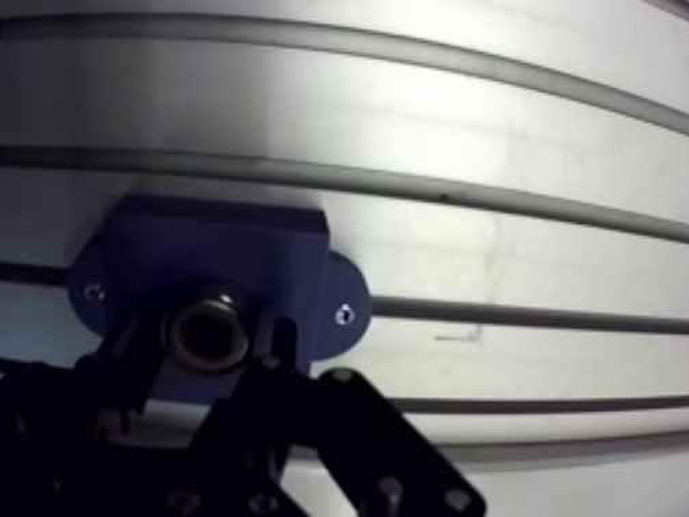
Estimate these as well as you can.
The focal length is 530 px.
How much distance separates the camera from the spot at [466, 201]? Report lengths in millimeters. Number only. 204
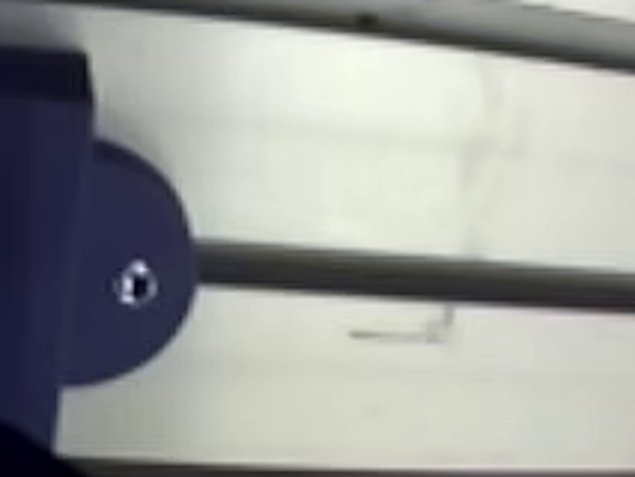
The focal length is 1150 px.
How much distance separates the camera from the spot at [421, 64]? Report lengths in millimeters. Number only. 198
